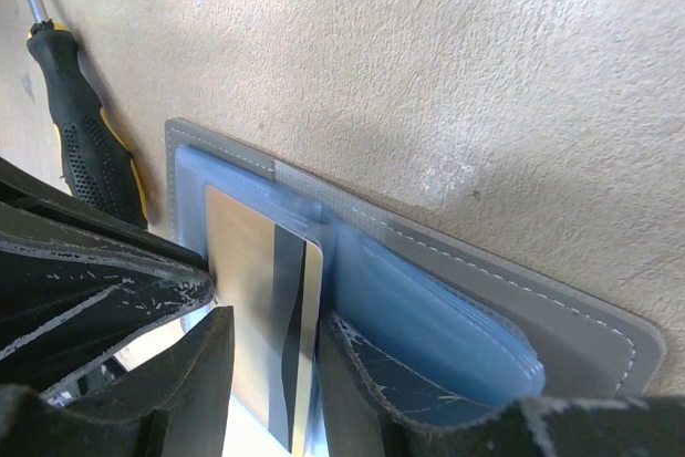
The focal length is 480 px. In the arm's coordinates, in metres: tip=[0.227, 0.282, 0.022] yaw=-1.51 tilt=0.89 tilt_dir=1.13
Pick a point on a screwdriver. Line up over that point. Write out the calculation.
Screwdriver: at (100, 170)
Going straight down, the gripper lands at: (282, 316)
Error right in the image ≈ -0.096 m
Error up in the image ≈ 0.028 m
Image right, in the arm's axes = (cos(yaw), sin(yaw)) = (cos(-1.51), sin(-1.51)) = (0.061, -0.998)
Image up, in the arm's axes = (-sin(yaw), cos(yaw)) = (0.998, 0.061)
Move = error right × image right + error up × image up = -0.096 × (0.061, -0.998) + 0.028 × (0.998, 0.061) = (0.022, 0.098) m
New position = tip + move = (0.227, 0.282) + (0.022, 0.098) = (0.249, 0.380) m
Distance to move = √(0.022² + 0.098²) = 0.100 m
Lined up before moving (within 0.02 m)? 0.100 ≥ 0.02, so no
